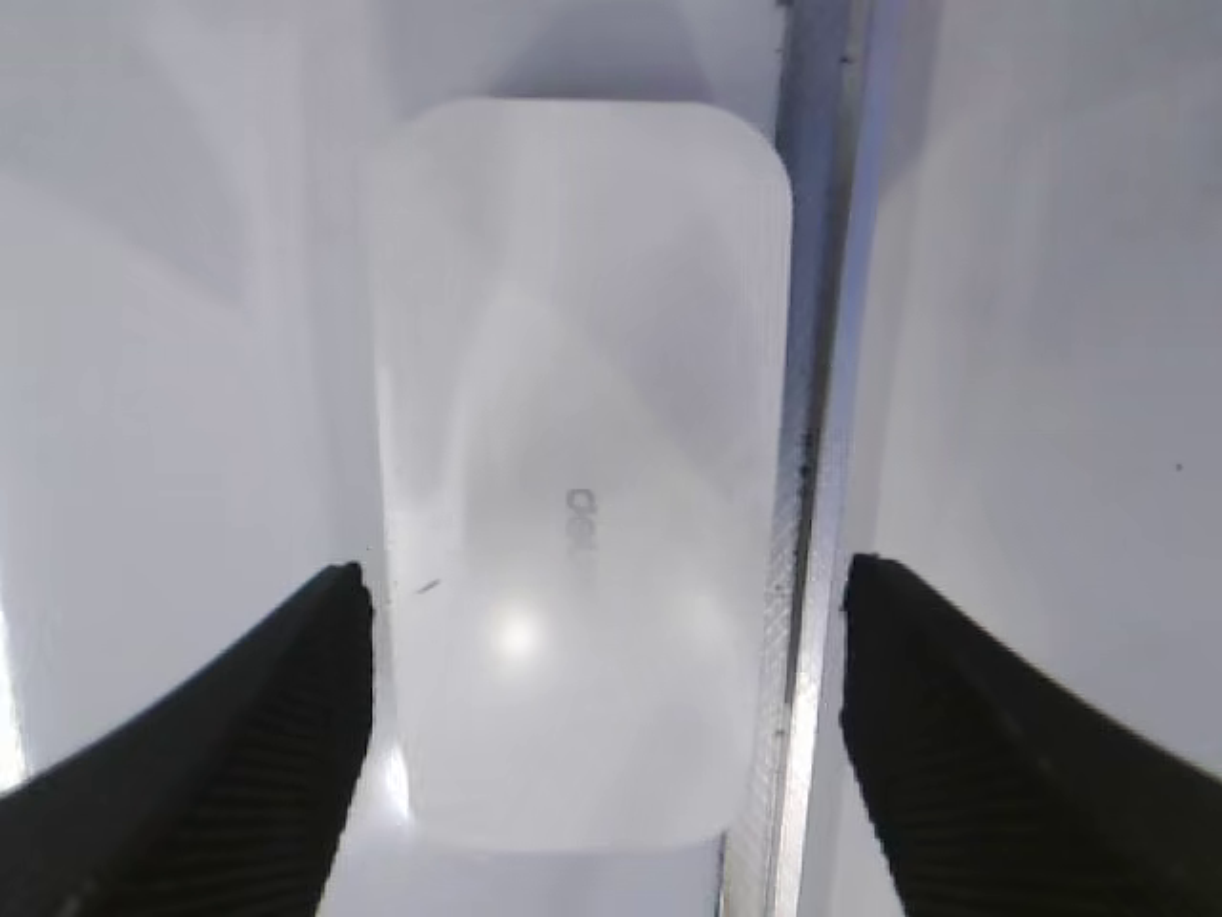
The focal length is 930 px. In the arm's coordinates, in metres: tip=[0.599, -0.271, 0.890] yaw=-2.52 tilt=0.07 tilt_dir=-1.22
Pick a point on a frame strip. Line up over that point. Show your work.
Frame strip: at (814, 384)
Where the gripper would land: (596, 475)
Offset right in the image ≈ 0.044 m
Offset up in the image ≈ 0.009 m
Image right, in the arm's axes = (cos(yaw), sin(yaw)) = (cos(-2.52), sin(-2.52)) = (-0.813, -0.582)
Image up, in the arm's axes = (-sin(yaw), cos(yaw)) = (0.582, -0.813)
Move = offset right * image right + offset up * image up = 0.044 * (-0.813, -0.582) + 0.009 * (0.582, -0.813) = (-0.031, -0.033) m
Target = tip + move = (0.599, -0.271) + (-0.031, -0.033) = (0.568, -0.304) m
Distance to move = sqrt((-0.031)^2 + (-0.033)^2) = 0.045 m
Lined up before moving (within 0.02 m)? 0.045 >= 0.02, so no
